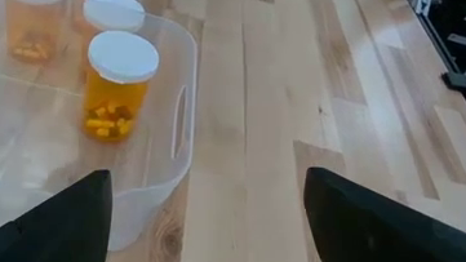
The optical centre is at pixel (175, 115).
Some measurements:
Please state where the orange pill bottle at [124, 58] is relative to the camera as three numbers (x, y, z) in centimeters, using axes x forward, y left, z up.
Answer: (26.1, 3.1, 3.5)
